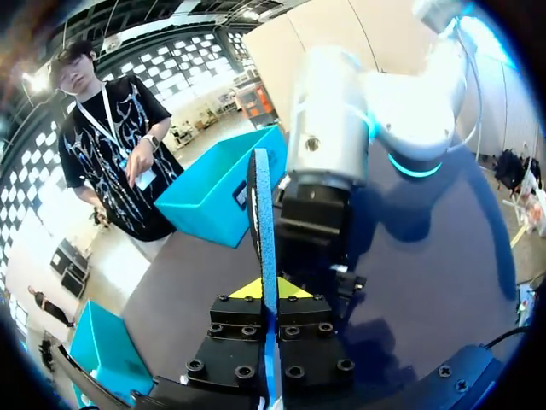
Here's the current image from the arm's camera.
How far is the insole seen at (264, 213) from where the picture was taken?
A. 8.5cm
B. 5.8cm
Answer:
A
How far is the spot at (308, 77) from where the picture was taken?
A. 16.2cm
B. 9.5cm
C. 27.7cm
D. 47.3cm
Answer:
A
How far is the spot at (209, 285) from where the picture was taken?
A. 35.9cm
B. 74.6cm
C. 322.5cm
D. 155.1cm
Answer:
A
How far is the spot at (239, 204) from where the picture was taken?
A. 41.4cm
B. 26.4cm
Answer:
A
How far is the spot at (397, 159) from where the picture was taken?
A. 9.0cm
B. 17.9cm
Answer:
B
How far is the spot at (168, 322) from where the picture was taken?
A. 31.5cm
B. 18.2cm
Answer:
A
